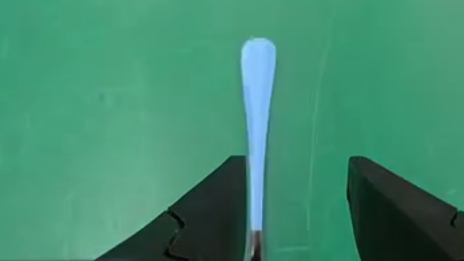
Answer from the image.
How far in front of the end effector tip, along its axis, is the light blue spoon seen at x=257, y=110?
About 96 mm.
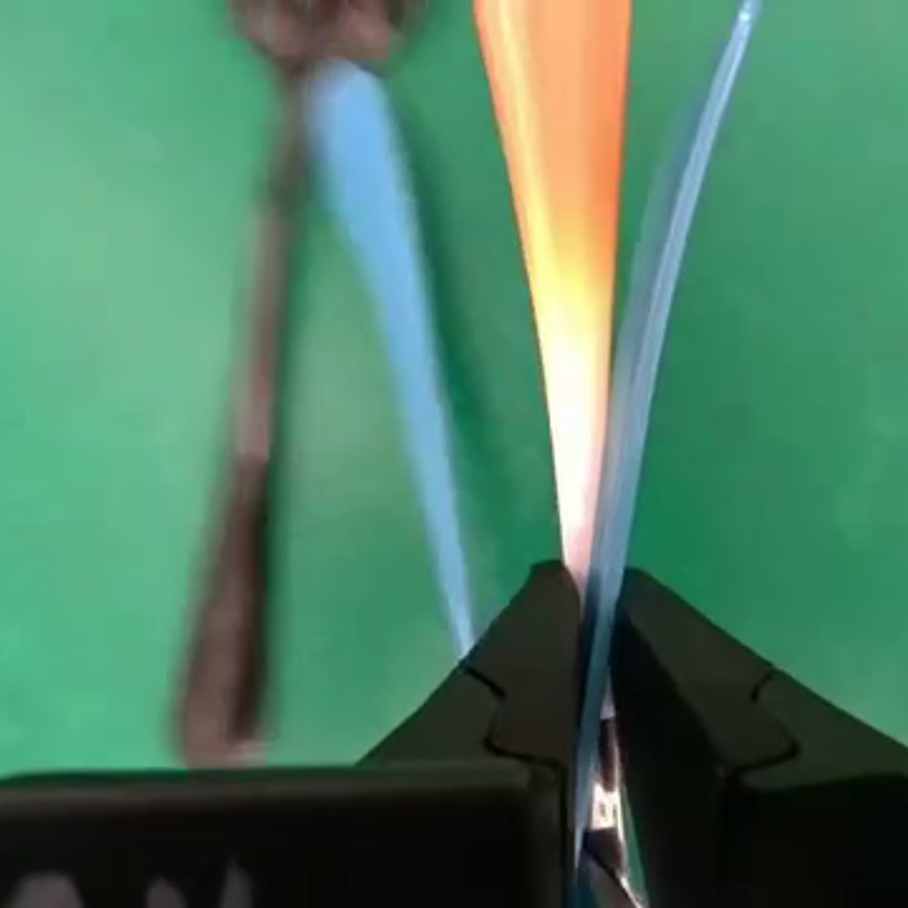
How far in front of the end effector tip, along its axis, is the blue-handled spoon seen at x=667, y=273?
About 40 mm.
